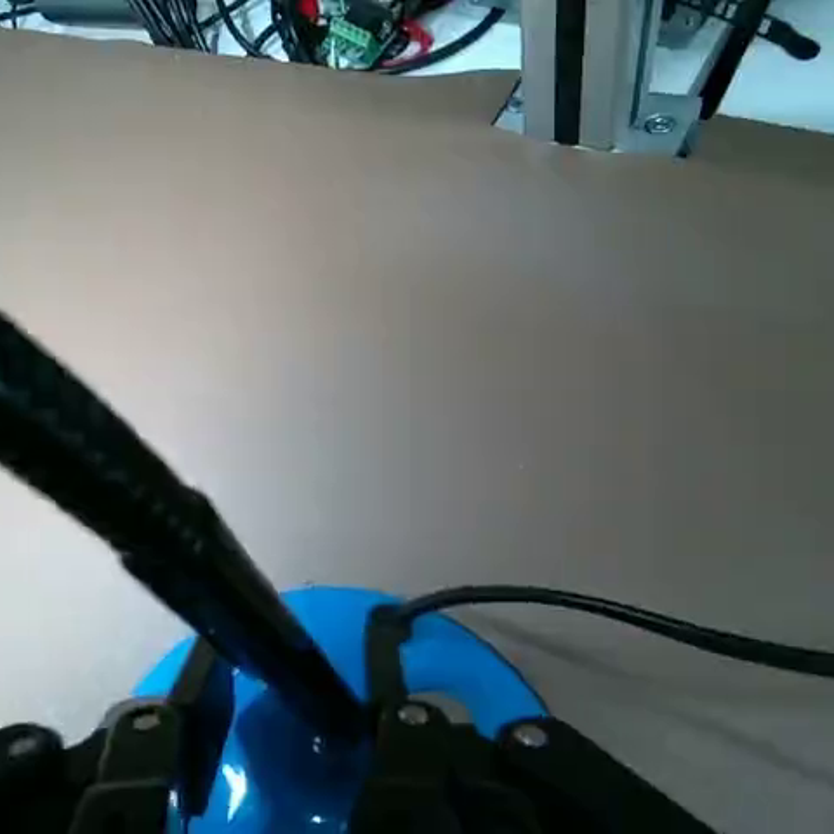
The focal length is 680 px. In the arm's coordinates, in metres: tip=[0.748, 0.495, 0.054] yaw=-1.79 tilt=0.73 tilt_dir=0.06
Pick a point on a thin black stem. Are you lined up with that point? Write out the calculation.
Thin black stem: at (19, 428)
Spot straight below the gripper: (322, 675)
Error right in the picture ≈ 0.011 m (measured parallel to the ground, though from here the point appears left of the landing spot)
Error up in the picture ≈ -0.010 m (measured parallel to the ground, though from here the point appears above the landing spot)
Picture right, in the arm's axes = (cos(yaw), sin(yaw)) = (cos(-1.79), sin(-1.79)) = (-0.217, -0.976)
Picture up, in the arm's axes = (-sin(yaw), cos(yaw)) = (0.976, -0.217)
Move = error right × picture right + error up × picture up = 0.011 × (-0.217, -0.976) + (-0.010) × (0.976, -0.217) = (-0.012, -0.009) m
New position = tip + move = (0.748, 0.495) + (-0.012, -0.009) = (0.736, 0.486) m
Distance to move = √((-0.012)² + (-0.009)²) = 0.015 m
Lined up (within 0.02 m)? 0.015 < 0.02, so yes
